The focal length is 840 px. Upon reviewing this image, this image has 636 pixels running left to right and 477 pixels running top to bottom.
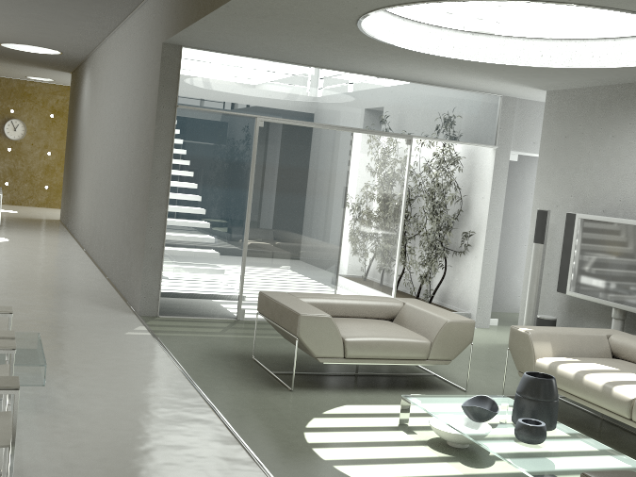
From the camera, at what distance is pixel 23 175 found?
22.0 m

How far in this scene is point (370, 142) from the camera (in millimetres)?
9002

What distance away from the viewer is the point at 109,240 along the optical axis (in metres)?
10.8

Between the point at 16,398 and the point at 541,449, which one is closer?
the point at 16,398

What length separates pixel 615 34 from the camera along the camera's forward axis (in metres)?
6.82

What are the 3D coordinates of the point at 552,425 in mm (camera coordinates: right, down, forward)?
(1390, 1109, 4952)

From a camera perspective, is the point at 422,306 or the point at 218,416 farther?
the point at 422,306

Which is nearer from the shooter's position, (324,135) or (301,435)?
(301,435)

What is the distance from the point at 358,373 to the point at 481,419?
6.42 feet

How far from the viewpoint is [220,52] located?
835 cm

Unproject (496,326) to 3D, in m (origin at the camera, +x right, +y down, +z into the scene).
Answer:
(2.13, 1.06, 10.01)

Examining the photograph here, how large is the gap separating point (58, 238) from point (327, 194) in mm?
7743

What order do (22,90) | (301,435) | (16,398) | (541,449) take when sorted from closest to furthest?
(16,398) < (541,449) < (301,435) < (22,90)

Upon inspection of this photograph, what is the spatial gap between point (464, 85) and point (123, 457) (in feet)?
19.8

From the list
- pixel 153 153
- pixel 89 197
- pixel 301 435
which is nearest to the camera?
pixel 301 435

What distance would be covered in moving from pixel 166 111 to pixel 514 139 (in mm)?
4058

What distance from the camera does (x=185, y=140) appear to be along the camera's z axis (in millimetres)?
8324

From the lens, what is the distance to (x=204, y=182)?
844 cm

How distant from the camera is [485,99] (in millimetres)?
9496

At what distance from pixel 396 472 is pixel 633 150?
14.3ft

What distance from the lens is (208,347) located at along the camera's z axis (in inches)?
284

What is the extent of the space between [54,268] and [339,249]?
4293 mm

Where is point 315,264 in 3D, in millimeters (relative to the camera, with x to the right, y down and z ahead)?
(-31, 277, 8918)
